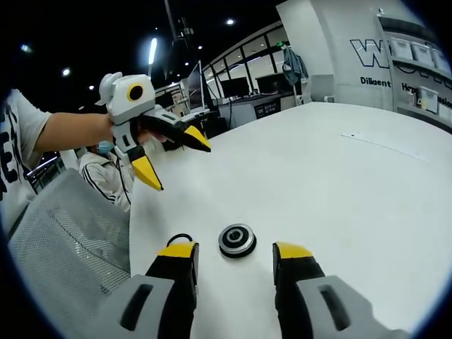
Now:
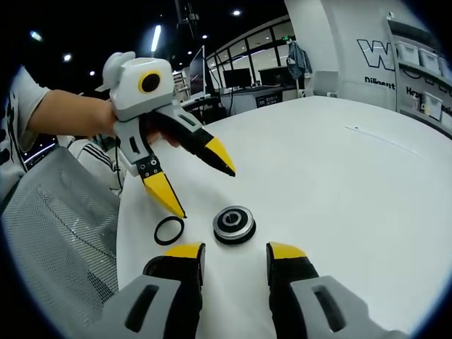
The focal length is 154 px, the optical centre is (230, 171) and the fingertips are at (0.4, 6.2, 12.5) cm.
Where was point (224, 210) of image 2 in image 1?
[227, 228]
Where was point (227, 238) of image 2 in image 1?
[231, 253]
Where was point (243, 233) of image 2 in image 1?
[245, 247]
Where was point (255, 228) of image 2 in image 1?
[255, 242]
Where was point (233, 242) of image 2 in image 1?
[237, 255]
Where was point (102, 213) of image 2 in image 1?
[113, 230]
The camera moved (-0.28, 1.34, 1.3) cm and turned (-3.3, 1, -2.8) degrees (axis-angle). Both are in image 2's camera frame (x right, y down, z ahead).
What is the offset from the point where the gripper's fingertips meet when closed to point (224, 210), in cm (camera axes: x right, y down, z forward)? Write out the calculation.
In image 1: (227, 228)
Lens distortion: small
Corrected for the turn = (227, 228) rotated by (3.3, -1, 2.8) degrees = (222, 218)
Shift in y = 218 − 210 = 8 px, too small to triangulate
Depth by eye ≈ 16.3 cm
Right of the camera = (x − centre x) × depth ÷ focal length = (224 − 230) × 16.3 ÷ 154 = -0.6 cm
Down from the camera = (y − centre y) × depth ÷ focal length = (210 − 171) × 16.3 ÷ 154 = 4.1 cm
From the fingertips = (right, down, depth) − fingertips = (-0.6, 4.1, 16.3) − (0.4, 6.2, 12.5) = (-1.0, -2.1, 3.8) cm
Is that point where the fingertips would close? no
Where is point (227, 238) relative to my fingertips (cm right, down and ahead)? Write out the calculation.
In image 1: (231, 253)
Lens distortion: small
Corrected for the turn = (231, 253) rotated by (3.3, -1, 2.8) degrees = (225, 242)
Shift in y = 242 − 238 = 4 px, too small to triangulate
Depth by eye ≈ 13.6 cm
Right of the camera ≈ -0.3 cm
Down from the camera ≈ 6.4 cm
From the fingertips = (right, down, depth) − fingertips = (-0.3, 6.4, 13.6) − (0.4, 6.2, 12.5) = (-0.7, 0.2, 1.1) cm
Is that point where the fingertips would close? maybe
